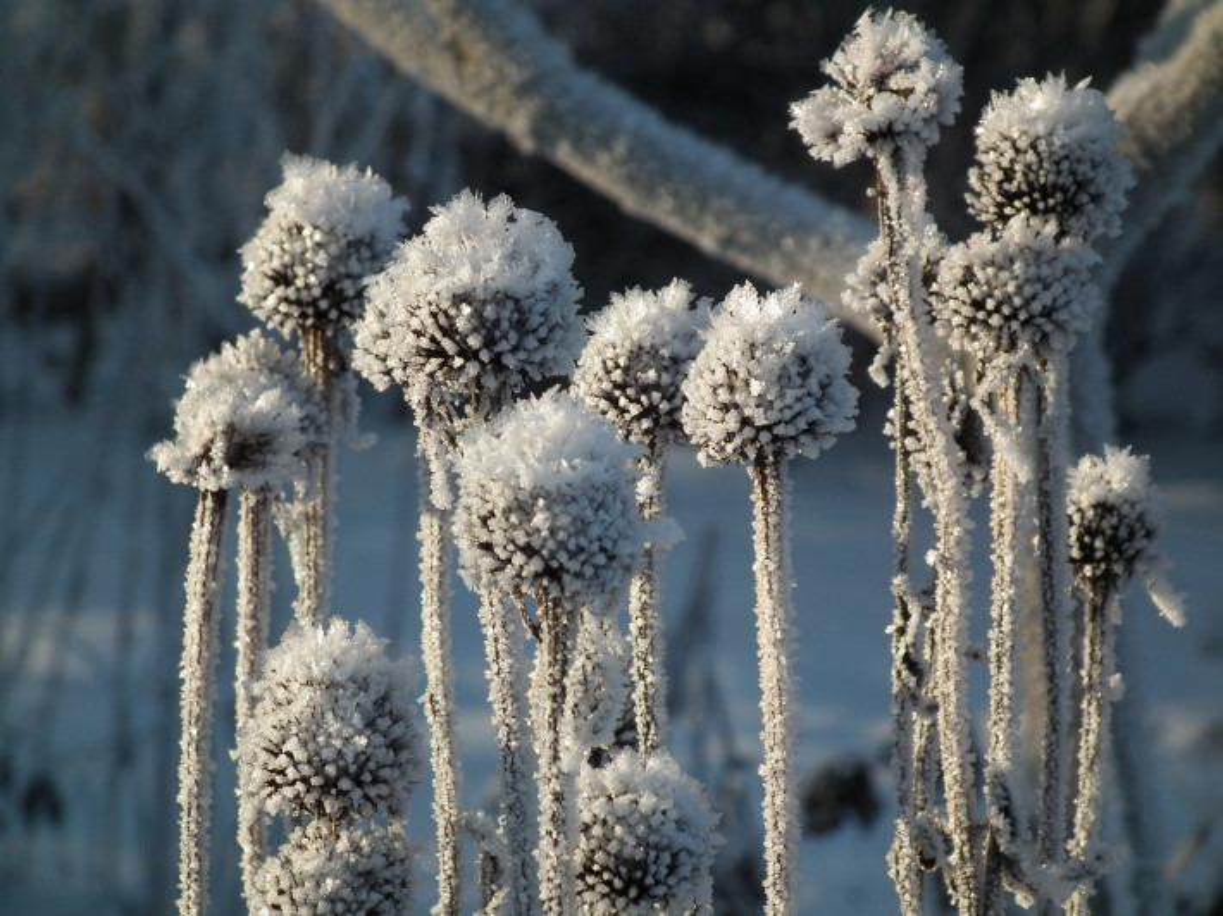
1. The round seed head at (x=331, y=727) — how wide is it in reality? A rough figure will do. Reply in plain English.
The round seed head at (x=331, y=727) measures 0.02 metres across.
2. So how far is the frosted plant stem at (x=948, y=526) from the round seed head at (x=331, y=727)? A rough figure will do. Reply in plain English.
The distance of the frosted plant stem at (x=948, y=526) from the round seed head at (x=331, y=727) is about 0.09 metres.
